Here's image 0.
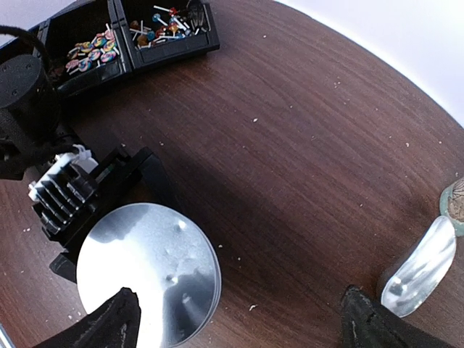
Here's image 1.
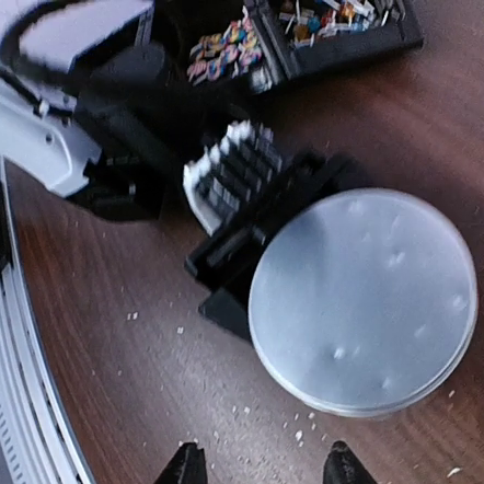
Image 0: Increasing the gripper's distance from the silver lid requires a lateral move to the right.
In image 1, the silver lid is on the right.
